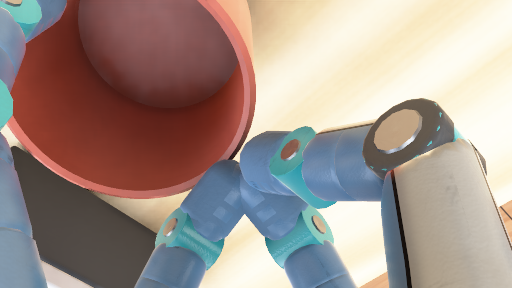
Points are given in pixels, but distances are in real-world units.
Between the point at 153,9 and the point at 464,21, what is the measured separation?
12.6 centimetres

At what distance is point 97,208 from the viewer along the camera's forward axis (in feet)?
0.74

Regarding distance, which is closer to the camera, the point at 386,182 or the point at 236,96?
the point at 386,182

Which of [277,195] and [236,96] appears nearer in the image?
[277,195]

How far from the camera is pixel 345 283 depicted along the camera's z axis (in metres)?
0.11

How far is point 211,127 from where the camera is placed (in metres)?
0.15

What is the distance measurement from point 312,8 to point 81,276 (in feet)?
0.50

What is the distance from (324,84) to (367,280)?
142mm

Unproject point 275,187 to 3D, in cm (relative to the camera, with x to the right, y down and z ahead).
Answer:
(0.5, 1.0, 10.3)

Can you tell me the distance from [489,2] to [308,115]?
0.09 metres

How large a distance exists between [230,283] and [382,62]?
0.16m

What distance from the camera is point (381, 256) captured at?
0.871 ft

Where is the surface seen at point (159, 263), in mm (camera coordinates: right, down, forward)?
(-24, 30, 111)

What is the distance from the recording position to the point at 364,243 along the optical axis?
259 millimetres

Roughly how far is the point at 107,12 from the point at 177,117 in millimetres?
44

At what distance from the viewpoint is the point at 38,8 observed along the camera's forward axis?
8.4 cm

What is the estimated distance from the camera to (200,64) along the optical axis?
0.536 feet

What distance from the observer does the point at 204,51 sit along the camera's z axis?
0.16 metres

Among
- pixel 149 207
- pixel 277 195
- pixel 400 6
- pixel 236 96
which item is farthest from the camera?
pixel 149 207

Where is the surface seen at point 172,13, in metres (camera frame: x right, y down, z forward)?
(-0.029, -0.045, 0.154)

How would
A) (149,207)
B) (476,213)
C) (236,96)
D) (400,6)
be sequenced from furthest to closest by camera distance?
(149,207), (400,6), (236,96), (476,213)

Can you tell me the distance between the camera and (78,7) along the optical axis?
15.3 cm

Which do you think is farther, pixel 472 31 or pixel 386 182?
pixel 472 31
